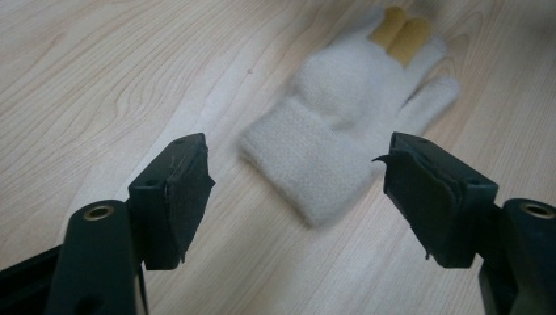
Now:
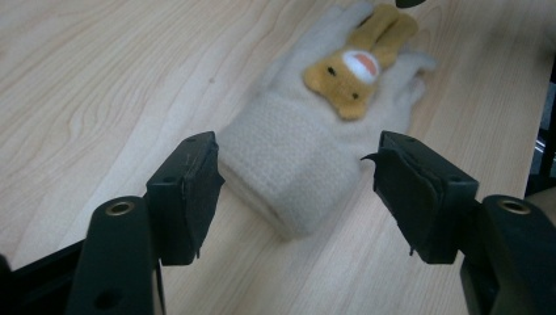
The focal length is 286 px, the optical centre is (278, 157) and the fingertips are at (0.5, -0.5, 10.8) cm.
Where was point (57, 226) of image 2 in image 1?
[101, 195]
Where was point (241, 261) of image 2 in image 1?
[269, 245]
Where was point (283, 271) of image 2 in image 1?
[308, 258]
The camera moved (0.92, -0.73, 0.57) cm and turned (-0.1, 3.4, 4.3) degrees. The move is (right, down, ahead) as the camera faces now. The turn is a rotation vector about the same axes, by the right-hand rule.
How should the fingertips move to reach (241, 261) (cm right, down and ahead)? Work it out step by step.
In image 1: (269, 245)
Lens distortion: small
Corrected for the turn = (269, 245) rotated by (0.1, -3.4, -4.3) degrees = (259, 246)
Parallax in x = 259 − 241 = 18 px
Pixels from centre = 259 − 278 = -19 px
Depth = (focal length × move right − pixels from centre × move ahead) / parallax = (286 × 0.92 − (-19) × 0.57) / 18 = (263.12 − (-10.83)) / 18 = 273.95 / 18 = 15.2 cm
Right of the camera = (x − centre x) × depth / focal length = (241 − 278) × 15.2 / 286 = -2.0 cm
Down from the camera = (y − centre y) × depth / focal length = (261 − 157) × 15.2 / 286 = 5.5 cm
From the fingertips = (right, down, depth) − fingertips = (-2.0, 5.5, 15.2) − (0.5, -0.5, 10.8) = (-2.5, 6.0, 4.4) cm
Would the fingertips close on that exact spot? no
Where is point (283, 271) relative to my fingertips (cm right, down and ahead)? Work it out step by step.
In image 1: (308, 258)
Lens distortion: small
Corrected for the turn = (308, 258) rotated by (0.1, -3.4, -4.3) degrees = (298, 255)
Parallax in y = 255 − 271 = -16 px
Pixels from centre = 255 − 157 = 98 px
Depth = (focal length × move down − pixels from centre × move ahead) / parallax = (286 × (-0.73) − 98 × 0.57) / (-16) = (-208.78 − 55.86) / (-16) = -264.64 / (-16) = 16.5 cm
Right of the camera = (x − centre x) × depth / focal length = (283 − 278) × 16.5 / 286 = 0.3 cm
Down from the camera = (y − centre y) × depth / focal length = (271 − 157) × 16.5 / 286 = 6.6 cm
From the fingertips = (right, down, depth) − fingertips = (0.3, 6.6, 16.5) − (0.5, -0.5, 10.8) = (-0.2, 7.1, 5.7) cm
Would the fingertips close on that exact spot? no
